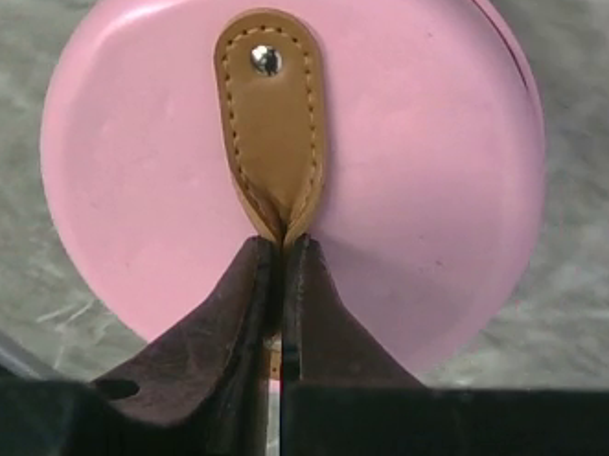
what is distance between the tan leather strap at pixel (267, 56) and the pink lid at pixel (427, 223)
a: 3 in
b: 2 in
b
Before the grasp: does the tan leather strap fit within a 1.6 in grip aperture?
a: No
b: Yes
b
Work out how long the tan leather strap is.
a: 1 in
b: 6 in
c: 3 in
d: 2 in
d
